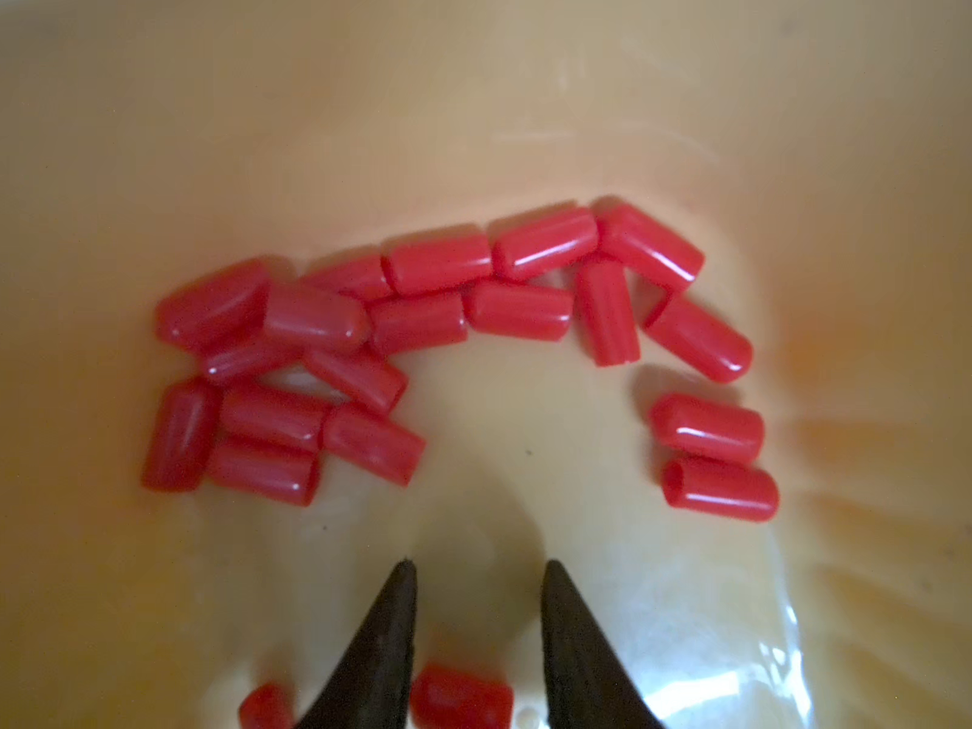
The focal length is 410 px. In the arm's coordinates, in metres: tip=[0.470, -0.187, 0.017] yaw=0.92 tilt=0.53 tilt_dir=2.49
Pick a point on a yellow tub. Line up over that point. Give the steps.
Yellow tub: at (925, 446)
Where the gripper would land: (482, 586)
Error right in the image ≈ 0.069 m
Error up in the image ≈ 0.035 m
Image right, in the arm's axes = (cos(yaw), sin(yaw)) = (cos(0.92), sin(0.92)) = (0.606, 0.796)
Image up, in the arm's axes = (-sin(yaw), cos(yaw)) = (-0.796, 0.606)
Move = error right · image right + error up · image up = 0.069 · (0.606, 0.796) + 0.035 · (-0.796, 0.606) = (0.014, 0.076) m
Goal = tip + move = (0.470, -0.187) + (0.014, 0.076) = (0.484, -0.111) m
Length of the move = √(0.014² + 0.076²) = 0.077 m
Lined up to begin with (within 0.02 m)? 0.077 ≥ 0.02, so no
